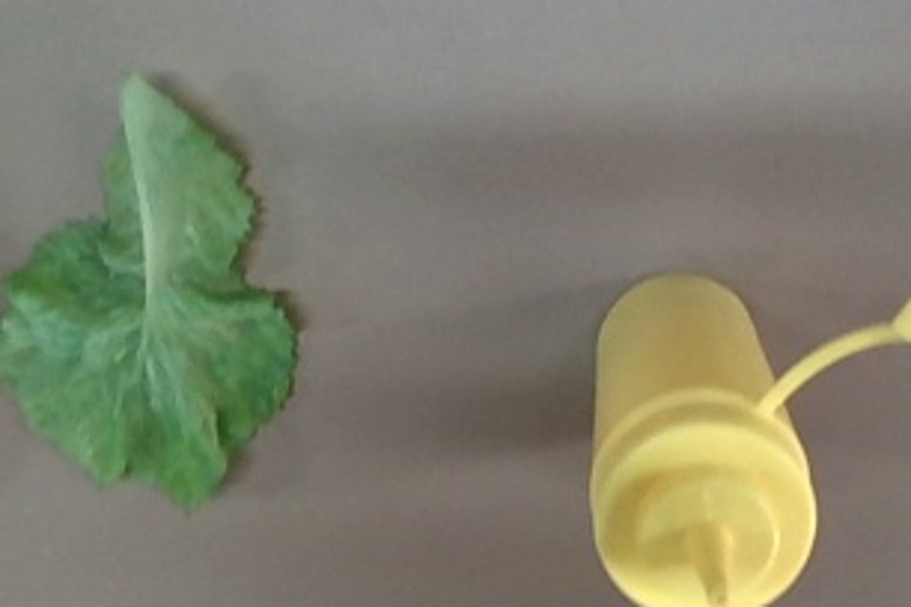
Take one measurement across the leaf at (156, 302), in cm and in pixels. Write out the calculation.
Physical size ≈ 11.2 cm
Edge pixels: (47, 236), (289, 382)
Size in pixels = √((289 - 47)² + (382 - 236)²) = 283 px
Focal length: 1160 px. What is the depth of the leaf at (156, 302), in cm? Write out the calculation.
Distance from the camera = focal length × physical size / size in pixels = 1160 × 11.2 / 283 = 45.9 cm
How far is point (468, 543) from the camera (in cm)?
50.6
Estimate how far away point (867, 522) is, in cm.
49.6
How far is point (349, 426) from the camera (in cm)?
48.8
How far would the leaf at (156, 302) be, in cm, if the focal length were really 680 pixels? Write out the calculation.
Distance from the camera = focal length × physical size / size in pixels = 680 × 11.2 / 283 = 26.9 cm
